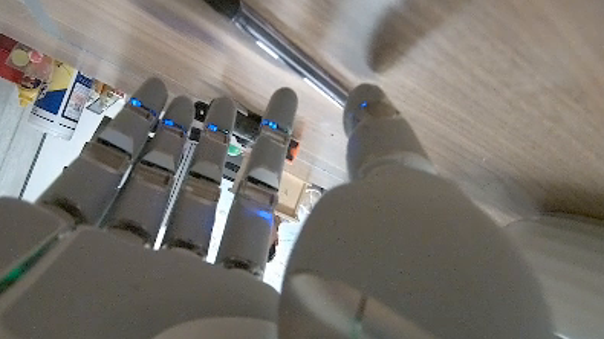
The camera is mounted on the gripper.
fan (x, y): not visible
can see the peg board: no
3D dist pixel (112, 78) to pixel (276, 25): 438 mm
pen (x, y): (259, 31)
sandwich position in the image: sandwich not found
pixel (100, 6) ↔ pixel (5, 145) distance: 1425 mm
